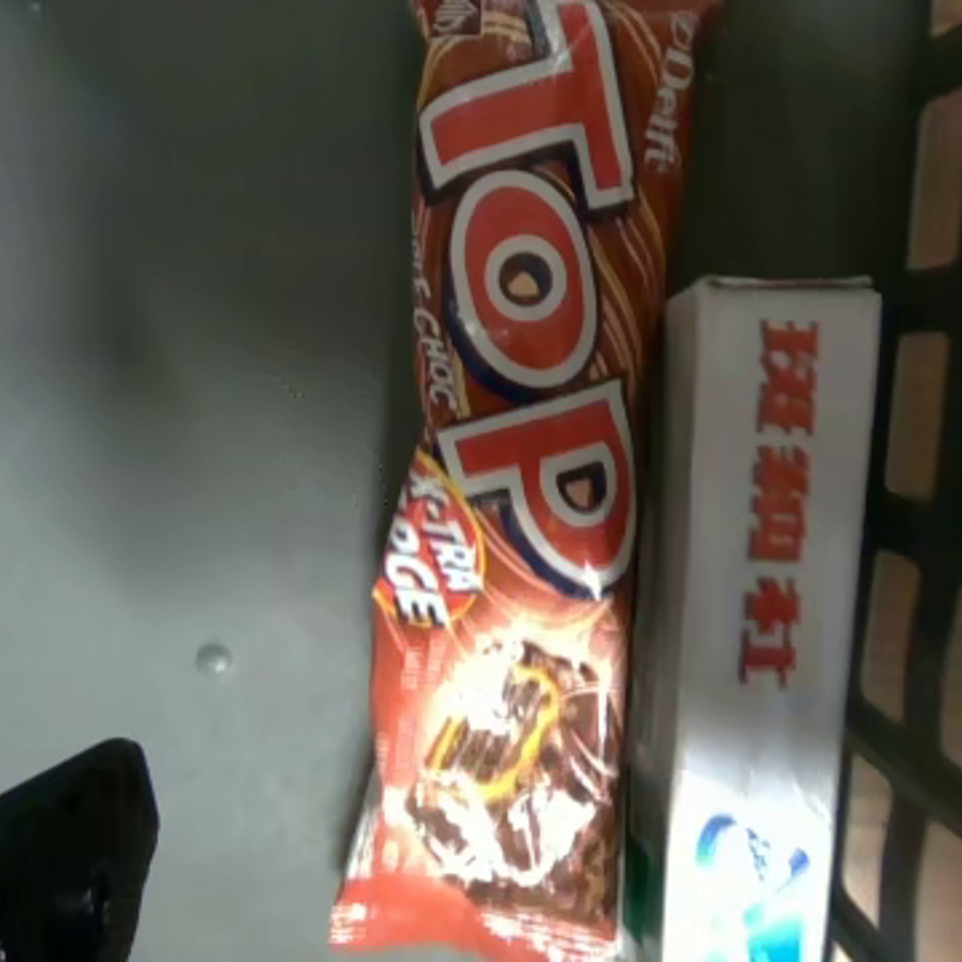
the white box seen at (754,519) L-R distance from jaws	1.0 in to the right.
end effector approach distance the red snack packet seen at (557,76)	3.1 in.
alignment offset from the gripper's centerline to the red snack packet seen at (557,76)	0.0 in to the left, 2.7 in up.
